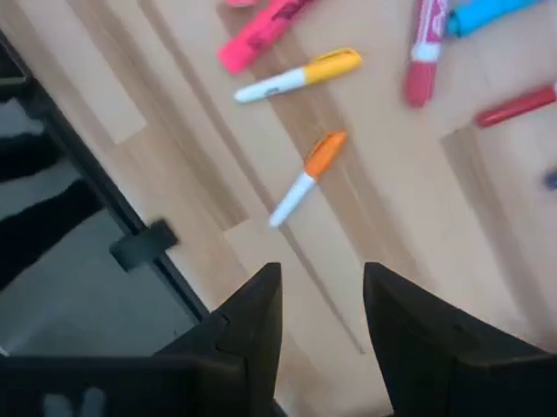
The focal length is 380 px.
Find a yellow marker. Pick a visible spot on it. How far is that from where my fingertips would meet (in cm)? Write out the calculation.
Where the fingertips would meet: pixel (323, 274), depth ≈ 10.9 cm
Yellow marker: pixel (340, 61), depth ≈ 23.8 cm
Ahead = object depth - fingertip depth = 23.8 - 10.9 = 12.9 cm
Right of the fingertips ≈ 2.4 cm
Down from the fingertips ≈ -11.3 cm
Straight-line distance = sqrt(ahead^2 + right^2 + down^2) = sqrt(12.9^2 + 2.4^2 + (-11.3)^2) = 17.3 cm
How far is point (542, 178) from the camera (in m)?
0.249
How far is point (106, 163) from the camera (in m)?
0.287
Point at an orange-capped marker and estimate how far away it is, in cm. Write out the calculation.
Location: (320, 160)
Opposite edges: (276, 226), (338, 132)
Span in the image = sqrt((338 - 276)^2 + (226 - 132)^2) = 113 px
Physical span ≈ 8.2 cm
Distance from the camera = focal length * physical span / span in the image = 380 * 8.2 / 113 = 27.6 cm
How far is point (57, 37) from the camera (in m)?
0.262
